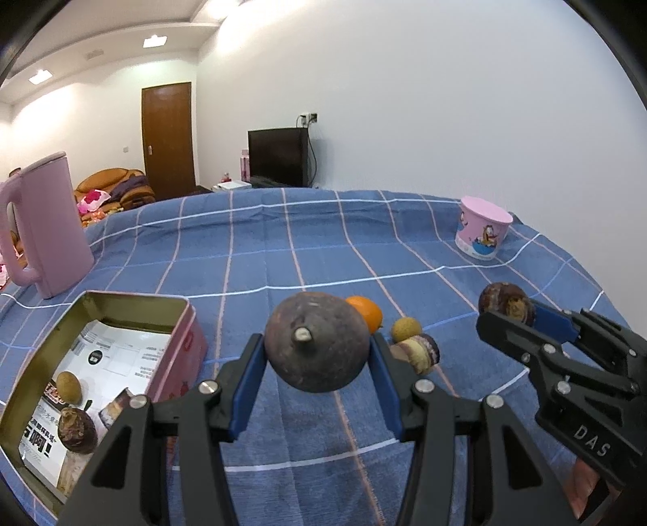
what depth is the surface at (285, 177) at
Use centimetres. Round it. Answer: ~168 centimeters
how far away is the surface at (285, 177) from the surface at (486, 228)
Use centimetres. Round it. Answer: ~158 centimeters
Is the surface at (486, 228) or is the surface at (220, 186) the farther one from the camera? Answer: the surface at (220, 186)
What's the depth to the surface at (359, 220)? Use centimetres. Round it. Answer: ~39 centimeters
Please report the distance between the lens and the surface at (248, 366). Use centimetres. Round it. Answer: ~9 centimeters
